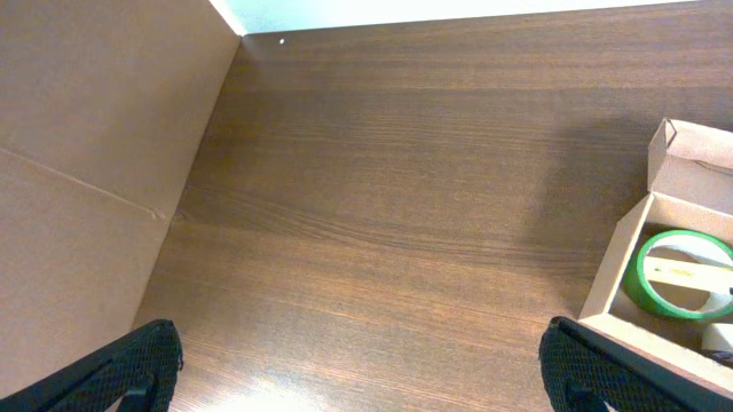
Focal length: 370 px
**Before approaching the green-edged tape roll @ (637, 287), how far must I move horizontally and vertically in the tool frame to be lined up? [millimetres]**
The gripper should go 287 millimetres right and 177 millimetres down.

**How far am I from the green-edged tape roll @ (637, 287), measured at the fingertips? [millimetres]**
It's 416 millimetres.

